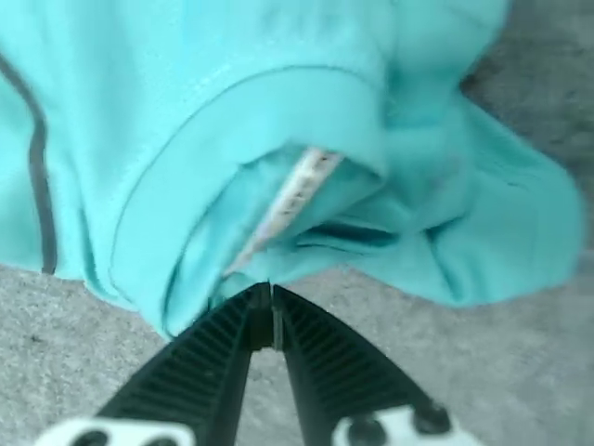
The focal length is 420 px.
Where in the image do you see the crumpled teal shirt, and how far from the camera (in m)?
[279, 122], 0.102 m

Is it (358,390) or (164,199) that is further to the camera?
(164,199)

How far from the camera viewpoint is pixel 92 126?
110mm

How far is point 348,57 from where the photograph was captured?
9.8 centimetres

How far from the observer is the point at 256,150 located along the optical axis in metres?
0.106

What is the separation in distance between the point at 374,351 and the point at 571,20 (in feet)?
0.410

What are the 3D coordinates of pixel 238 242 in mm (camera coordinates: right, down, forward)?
(-15, 5, 113)

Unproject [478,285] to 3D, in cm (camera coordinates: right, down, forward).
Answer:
(6.5, 2.2, 14.9)

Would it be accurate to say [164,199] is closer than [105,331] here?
Yes

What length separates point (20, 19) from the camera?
0.359ft

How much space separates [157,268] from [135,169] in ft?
0.095

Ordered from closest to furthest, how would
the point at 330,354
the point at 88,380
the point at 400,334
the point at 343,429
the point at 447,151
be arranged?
the point at 343,429 → the point at 330,354 → the point at 447,151 → the point at 400,334 → the point at 88,380

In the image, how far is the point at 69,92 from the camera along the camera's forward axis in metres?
0.108

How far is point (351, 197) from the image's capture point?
0.117m

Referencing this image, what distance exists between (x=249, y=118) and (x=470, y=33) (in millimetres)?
67

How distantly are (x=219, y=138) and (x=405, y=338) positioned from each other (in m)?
0.118

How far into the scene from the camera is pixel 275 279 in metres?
0.154

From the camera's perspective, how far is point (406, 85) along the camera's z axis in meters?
0.117
